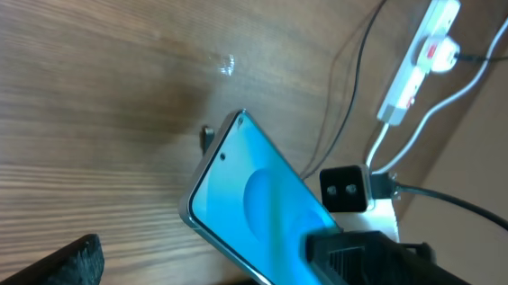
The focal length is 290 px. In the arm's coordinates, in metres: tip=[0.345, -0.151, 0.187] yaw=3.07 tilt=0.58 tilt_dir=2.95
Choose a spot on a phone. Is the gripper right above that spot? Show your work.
Phone: at (249, 207)
Going straight down, the gripper lands at: (187, 191)
Offset right in the image ≈ 0.033 m
Offset up in the image ≈ -0.024 m
Image right, in the arm's axes = (cos(yaw), sin(yaw)) = (cos(3.07), sin(3.07)) = (-0.997, 0.072)
Image up, in the arm's axes = (-sin(yaw), cos(yaw)) = (-0.072, -0.997)
Move = offset right × image right + offset up × image up = 0.033 × (-0.997, 0.072) + (-0.024) × (-0.072, -0.997) = (-0.031, 0.026) m
Goal = tip + move = (0.345, -0.151) + (-0.031, 0.026) = (0.314, -0.125) m
Length of the move = √((-0.031)² + 0.026²) = 0.040 m
Lined up (within 0.02 m)? 0.040 ≥ 0.02, so no
